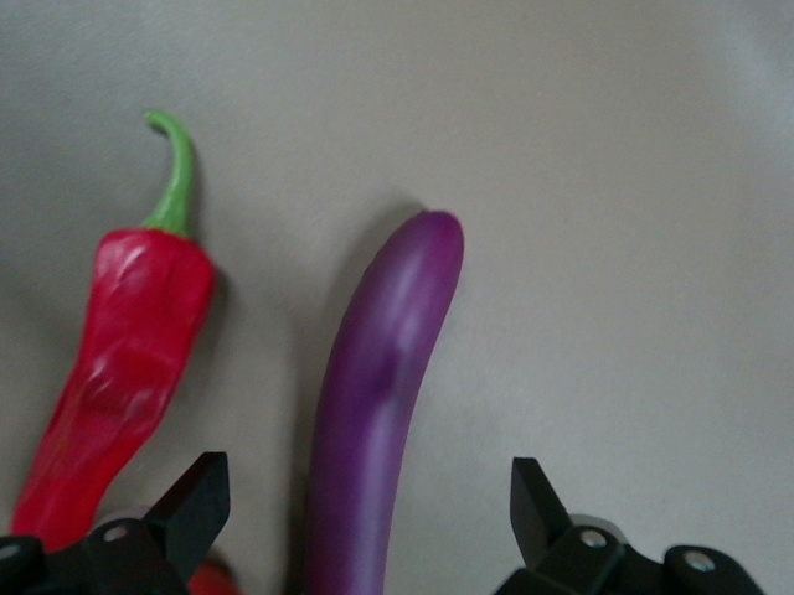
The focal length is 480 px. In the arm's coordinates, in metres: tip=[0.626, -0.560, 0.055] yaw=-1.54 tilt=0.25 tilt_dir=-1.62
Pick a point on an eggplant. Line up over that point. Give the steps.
Eggplant: at (372, 408)
Going straight down, the gripper lands at: (361, 461)
Error right in the picture ≈ 0.005 m
Error up in the picture ≈ 0.020 m
Picture right, in the arm's axes = (cos(yaw), sin(yaw)) = (cos(-1.54), sin(-1.54)) = (0.031, -1.000)
Picture up, in the arm's axes = (-sin(yaw), cos(yaw)) = (1.000, 0.031)
Move = error right × picture right + error up × picture up = 0.005 × (0.031, -1.000) + 0.020 × (1.000, 0.031) = (0.020, -0.004) m
Target = tip + move = (0.626, -0.560) + (0.020, -0.004) = (0.646, -0.564) m
Distance to move = √(0.020² + (-0.004)²) = 0.02040 m
Lined up before moving (within 0.02 m)? 0.02040 ≥ 0.02, so no
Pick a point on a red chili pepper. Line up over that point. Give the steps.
Red chili pepper: at (123, 353)
Going straight down, the gripper lands at: (361, 461)
Error right in the picture ≈ -0.081 m
Error up in the picture ≈ 0.046 m
Picture right, in the arm's axes = (cos(yaw), sin(yaw)) = (cos(-1.54), sin(-1.54)) = (0.031, -1.000)
Picture up, in the arm's axes = (-sin(yaw), cos(yaw)) = (1.000, 0.031)
Move = error right × picture right + error up × picture up = -0.081 × (0.031, -1.000) + 0.046 × (1.000, 0.031) = (0.043, 0.082) m
Target = tip + move = (0.626, -0.560) + (0.043, 0.082) = (0.669, -0.478) m
Distance to move = √(0.043² + 0.082²) = 0.093 m
Lined up before moving (within 0.02 m)? 0.093 ≥ 0.02, so no
